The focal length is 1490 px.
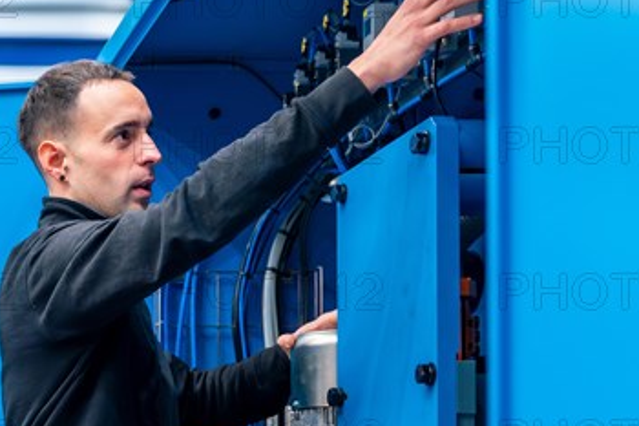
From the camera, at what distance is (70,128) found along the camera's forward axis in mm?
2257

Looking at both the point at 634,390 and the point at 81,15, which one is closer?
the point at 634,390

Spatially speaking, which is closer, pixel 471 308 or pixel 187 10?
pixel 471 308

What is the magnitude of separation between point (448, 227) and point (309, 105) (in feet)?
0.72

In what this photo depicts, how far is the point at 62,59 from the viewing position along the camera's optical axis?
9450mm

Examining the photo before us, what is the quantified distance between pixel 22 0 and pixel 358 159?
7187 millimetres

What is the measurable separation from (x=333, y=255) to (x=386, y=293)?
4.98ft

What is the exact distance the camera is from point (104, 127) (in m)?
2.23

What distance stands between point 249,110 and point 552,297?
2223 millimetres

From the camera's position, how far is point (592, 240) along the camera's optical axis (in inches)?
56.2

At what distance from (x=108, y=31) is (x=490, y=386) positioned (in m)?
8.56

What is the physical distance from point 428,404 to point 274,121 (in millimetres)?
385

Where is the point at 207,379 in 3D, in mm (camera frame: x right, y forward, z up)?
(-200, 2645, -295)

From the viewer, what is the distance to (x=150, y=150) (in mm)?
2248

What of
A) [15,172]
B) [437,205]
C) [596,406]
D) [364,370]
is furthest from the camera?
[15,172]

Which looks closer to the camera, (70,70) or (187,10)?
(70,70)

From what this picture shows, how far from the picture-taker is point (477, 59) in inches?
84.2

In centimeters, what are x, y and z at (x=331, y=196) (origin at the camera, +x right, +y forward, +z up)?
(2, 229, 3)

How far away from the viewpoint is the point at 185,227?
1810 millimetres

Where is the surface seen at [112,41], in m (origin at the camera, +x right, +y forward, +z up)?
(-0.46, 3.28, 0.38)

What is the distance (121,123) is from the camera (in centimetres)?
223

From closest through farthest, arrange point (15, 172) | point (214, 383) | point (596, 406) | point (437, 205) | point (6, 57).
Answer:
1. point (596, 406)
2. point (437, 205)
3. point (214, 383)
4. point (15, 172)
5. point (6, 57)

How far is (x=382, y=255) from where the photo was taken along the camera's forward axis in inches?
78.6
